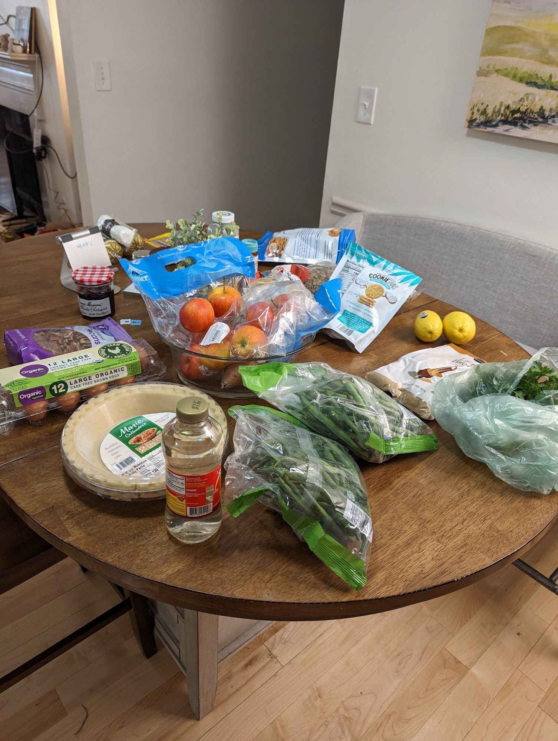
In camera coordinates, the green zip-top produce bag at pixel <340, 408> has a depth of 102.1 centimeters.
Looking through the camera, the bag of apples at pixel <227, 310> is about 121.4 centimeters away.
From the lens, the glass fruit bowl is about 117.3 centimeters away.
